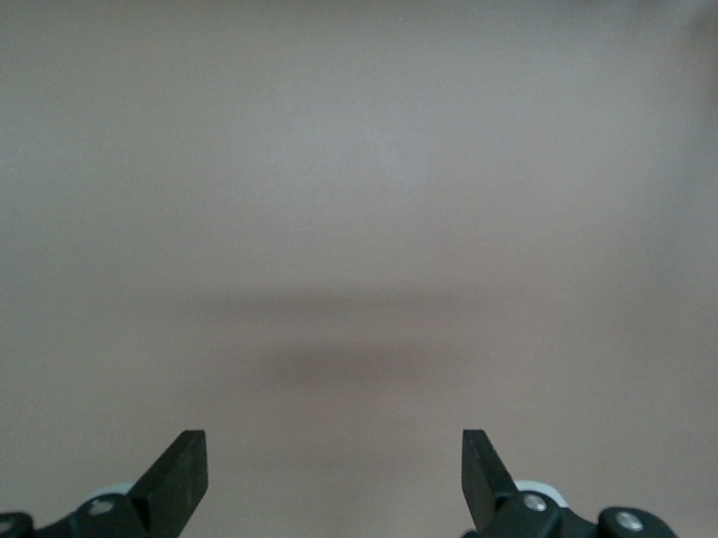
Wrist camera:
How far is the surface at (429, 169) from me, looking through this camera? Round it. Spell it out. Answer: fifty-five centimetres
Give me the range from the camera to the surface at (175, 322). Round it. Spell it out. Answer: fifty-seven centimetres
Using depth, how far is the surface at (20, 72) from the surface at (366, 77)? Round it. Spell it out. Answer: forty-one centimetres
